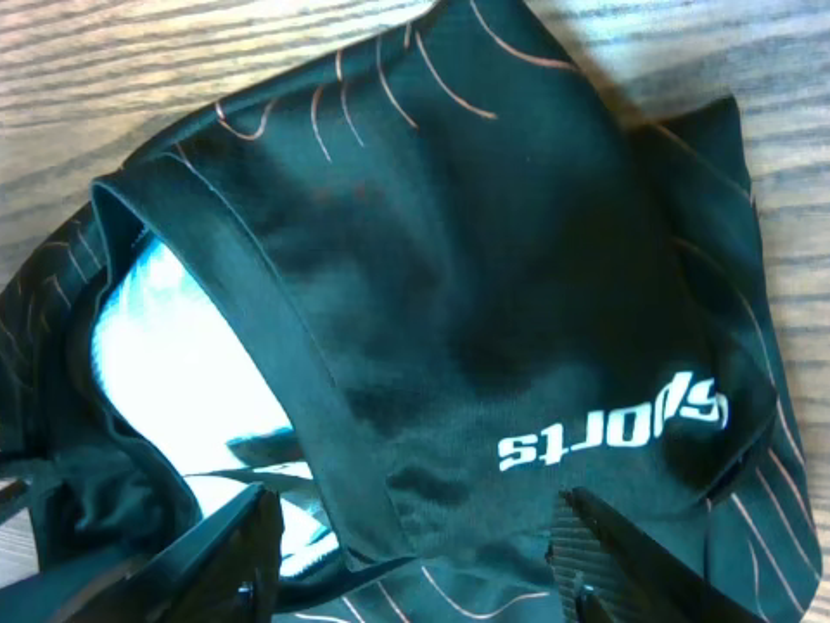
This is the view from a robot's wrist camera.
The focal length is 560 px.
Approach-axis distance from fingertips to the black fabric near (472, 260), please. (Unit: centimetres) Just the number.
3.8
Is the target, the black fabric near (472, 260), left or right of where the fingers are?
right
